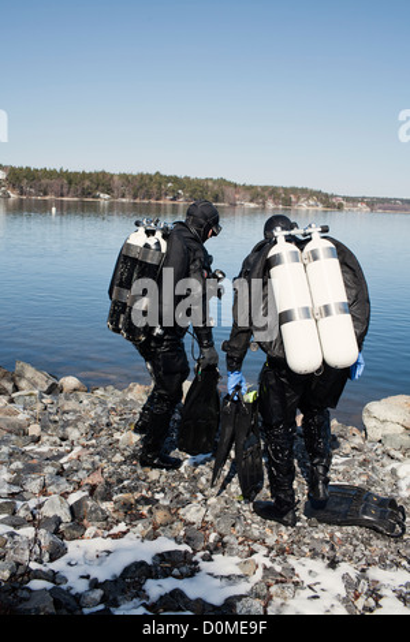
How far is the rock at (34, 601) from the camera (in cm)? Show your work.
Endpoints: (17, 608), (55, 608)
Physical span ~ 22.2 cm
Apparent span = 55 - 17 = 38 px
Focal length ~ 500 px
Distance = focal length * physical span / apparent span = 500 * 22.2 / 38 = 292.1 cm
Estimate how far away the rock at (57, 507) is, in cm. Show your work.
Endpoints: (40, 510), (70, 510)
Physical span ~ 24.7 cm
Apparent span = 70 - 40 = 30 px
Distance = focal length * physical span / apparent span = 500 * 24.7 / 30 = 411.7 cm
